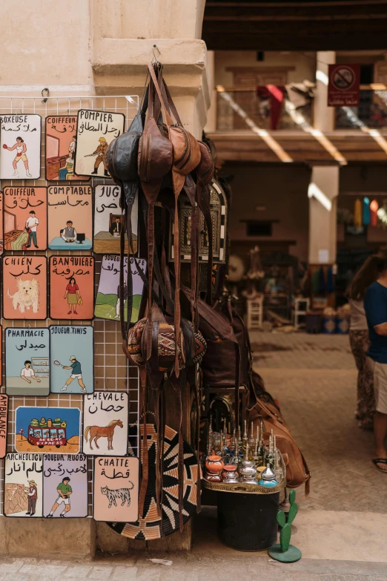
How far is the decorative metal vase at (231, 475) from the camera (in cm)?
326.4
